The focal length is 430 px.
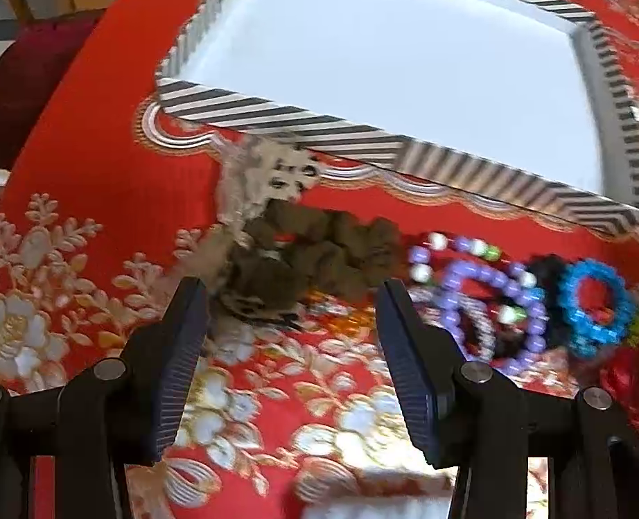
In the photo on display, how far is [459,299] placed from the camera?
197 millimetres

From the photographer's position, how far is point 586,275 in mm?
235

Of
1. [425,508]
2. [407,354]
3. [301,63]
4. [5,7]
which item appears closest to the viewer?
[407,354]

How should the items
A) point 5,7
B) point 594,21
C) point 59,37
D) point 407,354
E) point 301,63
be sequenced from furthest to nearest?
point 5,7 > point 59,37 > point 594,21 > point 301,63 > point 407,354

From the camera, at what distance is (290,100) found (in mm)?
259

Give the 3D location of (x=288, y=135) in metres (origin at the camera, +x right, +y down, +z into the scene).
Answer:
(-0.018, -0.071, 0.238)

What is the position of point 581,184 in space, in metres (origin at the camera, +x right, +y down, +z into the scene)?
(0.188, -0.045, 0.260)

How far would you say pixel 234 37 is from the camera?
27.8cm

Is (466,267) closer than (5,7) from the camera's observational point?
Yes

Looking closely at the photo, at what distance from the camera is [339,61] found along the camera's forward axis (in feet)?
0.906

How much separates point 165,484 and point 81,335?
8.8 cm

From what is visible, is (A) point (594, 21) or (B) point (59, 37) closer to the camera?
(A) point (594, 21)

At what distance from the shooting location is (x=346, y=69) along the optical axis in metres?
0.274

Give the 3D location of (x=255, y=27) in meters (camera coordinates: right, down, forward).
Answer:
(-0.047, -0.172, 0.283)

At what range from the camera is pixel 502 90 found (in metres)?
0.283

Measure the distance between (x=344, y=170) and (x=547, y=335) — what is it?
15.1 centimetres

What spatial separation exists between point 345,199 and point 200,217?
0.082m

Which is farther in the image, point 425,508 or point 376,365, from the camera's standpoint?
point 376,365

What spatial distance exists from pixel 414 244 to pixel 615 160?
183 mm

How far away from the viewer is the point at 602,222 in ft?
0.776

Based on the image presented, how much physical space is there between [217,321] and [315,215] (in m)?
0.073

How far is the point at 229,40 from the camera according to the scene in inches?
10.90

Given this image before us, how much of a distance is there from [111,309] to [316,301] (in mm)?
106
